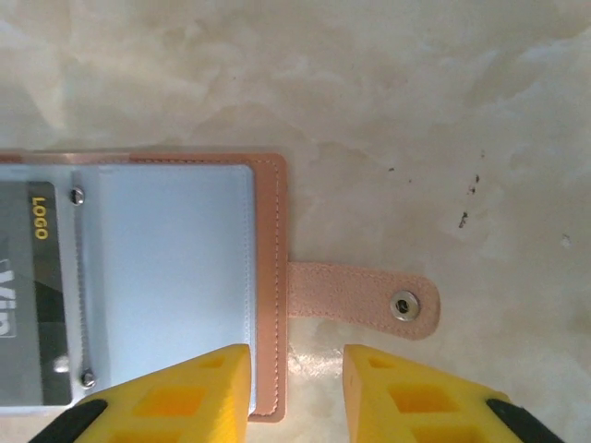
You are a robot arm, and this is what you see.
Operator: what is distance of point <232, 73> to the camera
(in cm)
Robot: about 13.4 cm
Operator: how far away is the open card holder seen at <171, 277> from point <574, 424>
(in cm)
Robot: about 16.8 cm
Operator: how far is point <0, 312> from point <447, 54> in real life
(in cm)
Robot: about 19.1 cm
